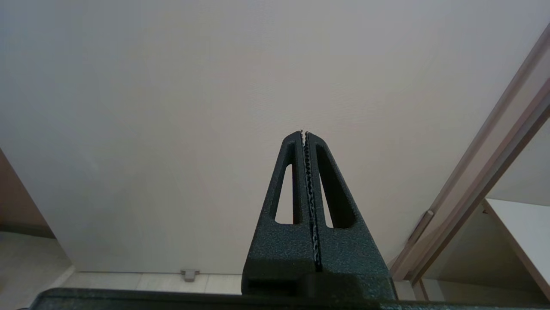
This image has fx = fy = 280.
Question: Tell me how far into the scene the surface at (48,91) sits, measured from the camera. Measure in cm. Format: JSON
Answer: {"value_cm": 45.5}

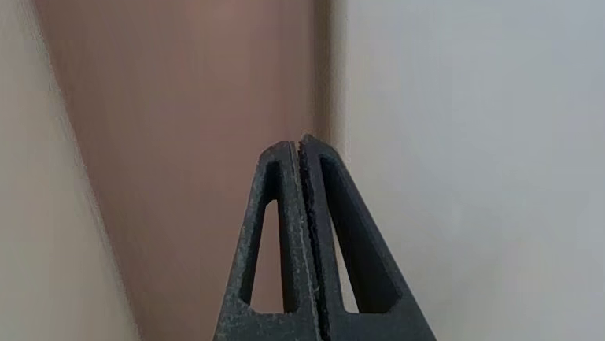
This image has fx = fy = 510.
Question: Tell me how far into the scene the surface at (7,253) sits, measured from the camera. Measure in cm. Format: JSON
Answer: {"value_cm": 37.3}

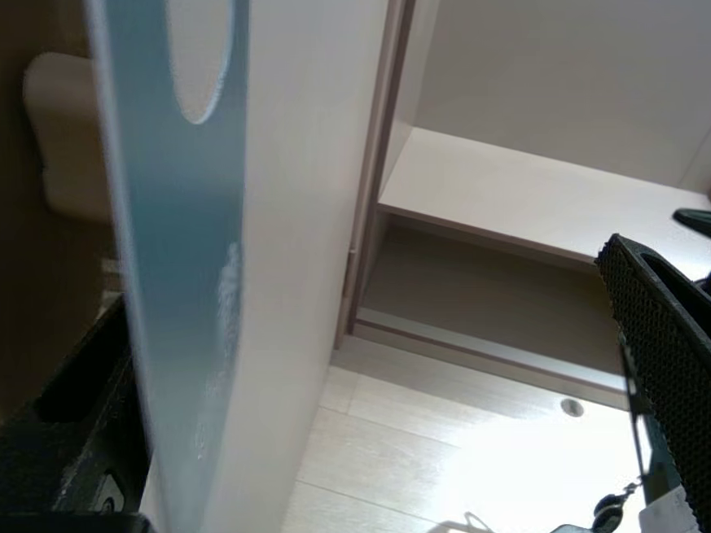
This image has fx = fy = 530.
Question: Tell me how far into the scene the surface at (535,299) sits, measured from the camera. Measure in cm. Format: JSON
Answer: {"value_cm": 144.6}

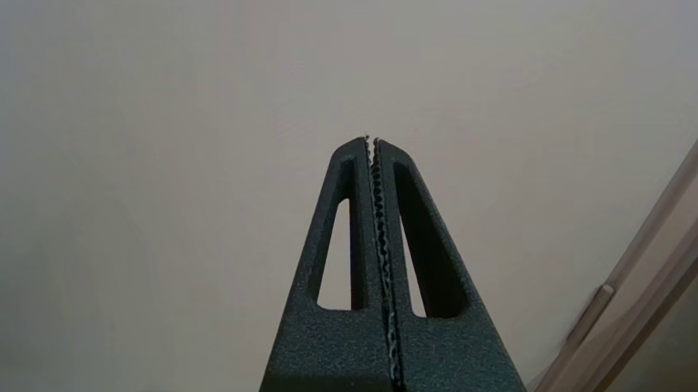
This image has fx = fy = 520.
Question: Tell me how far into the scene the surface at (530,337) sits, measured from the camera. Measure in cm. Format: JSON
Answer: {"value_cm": 75.3}

